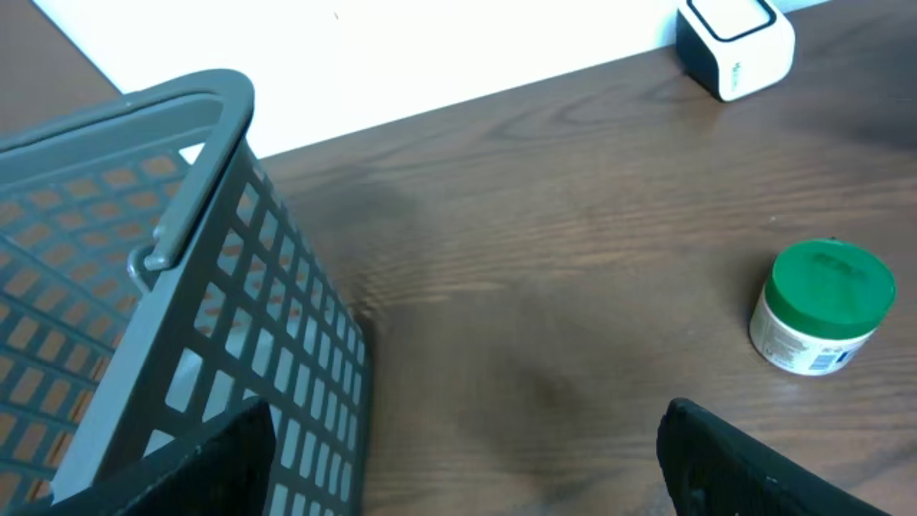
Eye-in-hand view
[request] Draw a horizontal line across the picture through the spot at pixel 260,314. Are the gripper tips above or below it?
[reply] In the picture, the gripper tips are below the spot at pixel 260,314.
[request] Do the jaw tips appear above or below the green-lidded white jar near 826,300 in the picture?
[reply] The jaw tips appear below the green-lidded white jar near 826,300 in the picture.
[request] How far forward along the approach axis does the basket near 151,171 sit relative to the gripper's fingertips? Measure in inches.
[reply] Something like 10.3 in.
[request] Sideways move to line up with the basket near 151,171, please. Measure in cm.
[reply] I'd say 22.9 cm to the left.
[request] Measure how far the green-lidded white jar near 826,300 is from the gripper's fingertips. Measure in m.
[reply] Roughly 0.306 m.
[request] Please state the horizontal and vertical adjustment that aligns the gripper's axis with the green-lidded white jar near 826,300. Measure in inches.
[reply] It's 9.1 in to the right and 3.2 in down in the gripper's frame.
